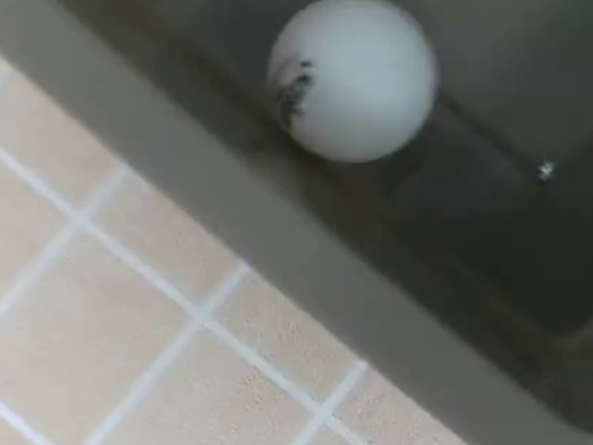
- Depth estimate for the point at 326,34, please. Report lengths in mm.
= 305
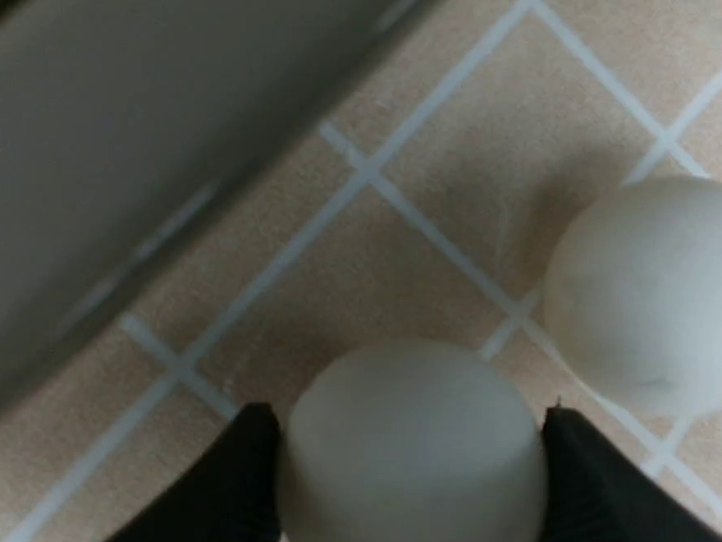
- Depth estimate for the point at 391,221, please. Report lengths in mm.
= 138
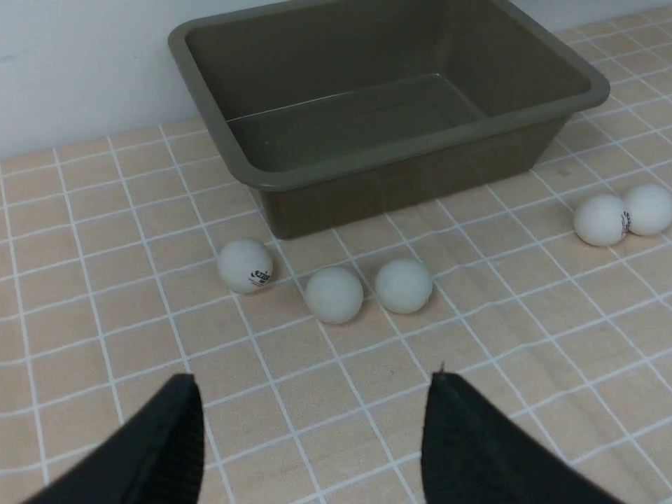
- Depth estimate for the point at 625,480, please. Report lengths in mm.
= 384
